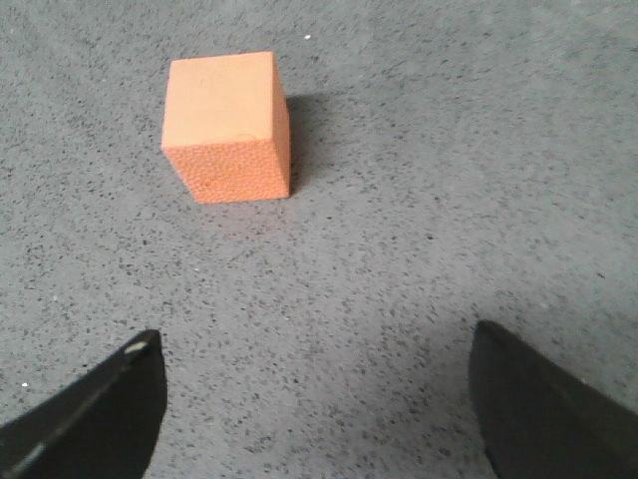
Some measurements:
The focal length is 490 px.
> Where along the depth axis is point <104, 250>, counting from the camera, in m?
Maybe 0.304 metres.
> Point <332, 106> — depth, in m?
Approximately 0.337 metres.
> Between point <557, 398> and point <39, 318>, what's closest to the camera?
Point <557, 398> is nearer.
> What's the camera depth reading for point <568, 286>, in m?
Looks like 0.265 metres.
